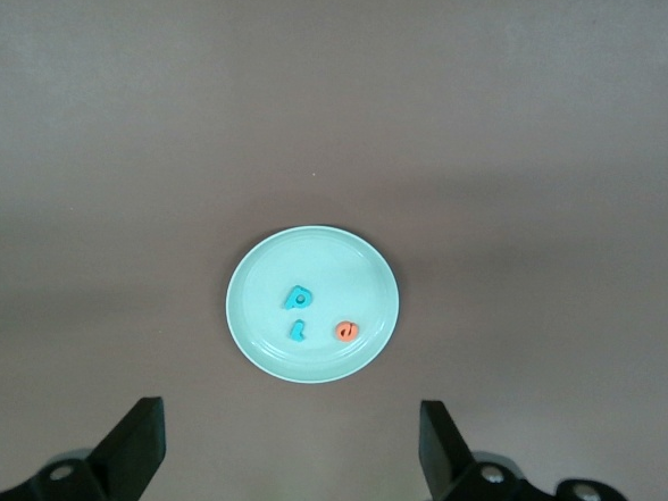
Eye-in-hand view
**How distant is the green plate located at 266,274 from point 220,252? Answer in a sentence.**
In the real scene, point 220,252 and the green plate located at 266,274 are separated by 57 millimeters, point to point.

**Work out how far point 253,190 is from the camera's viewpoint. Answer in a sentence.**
Point 253,190 is at a depth of 480 millimeters.

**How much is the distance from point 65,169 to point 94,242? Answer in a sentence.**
The direct distance between point 65,169 and point 94,242 works out to 83 millimeters.

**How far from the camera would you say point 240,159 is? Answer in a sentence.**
From the look of it, point 240,159 is 469 millimeters from the camera.

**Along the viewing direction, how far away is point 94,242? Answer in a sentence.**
The range from the camera to point 94,242 is 484 millimeters.

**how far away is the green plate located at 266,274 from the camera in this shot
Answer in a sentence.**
The z-distance from the camera to the green plate located at 266,274 is 505 millimeters.

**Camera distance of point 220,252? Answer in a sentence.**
The range from the camera to point 220,252 is 499 millimeters.

